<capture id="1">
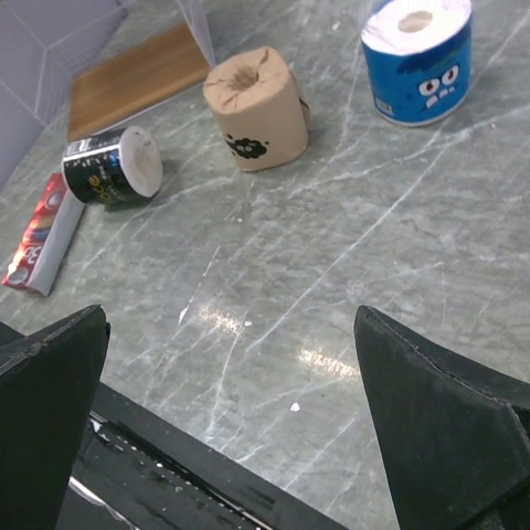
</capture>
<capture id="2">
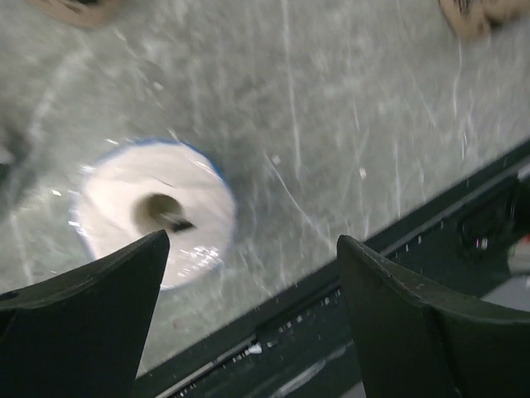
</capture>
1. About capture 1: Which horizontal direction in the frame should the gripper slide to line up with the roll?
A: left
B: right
B
